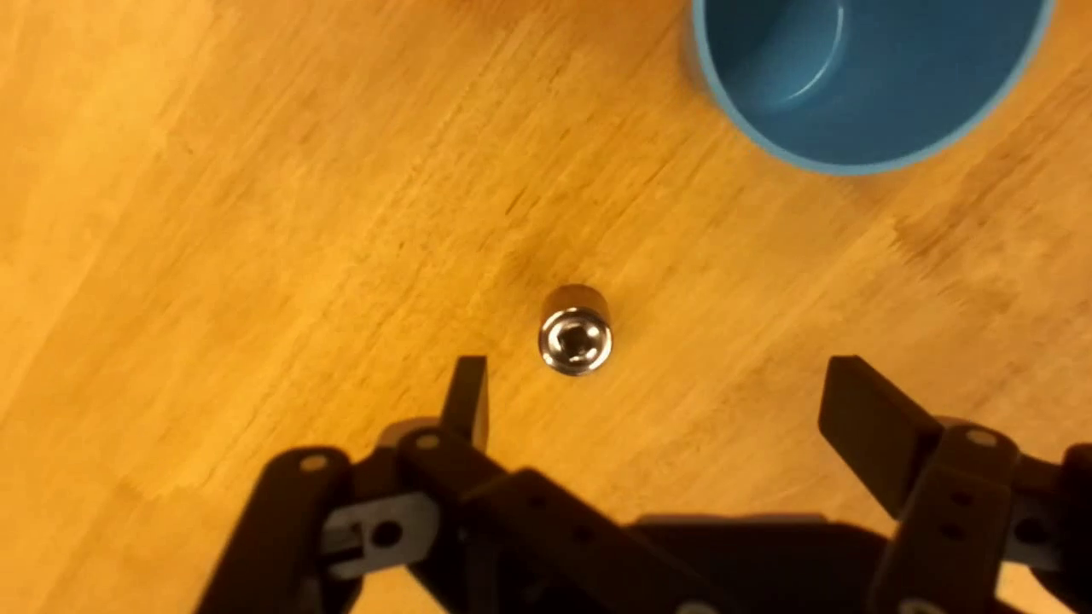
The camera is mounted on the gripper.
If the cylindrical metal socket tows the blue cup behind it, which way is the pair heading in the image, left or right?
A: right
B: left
B

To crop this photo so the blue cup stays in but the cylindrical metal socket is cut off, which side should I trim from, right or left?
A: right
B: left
B

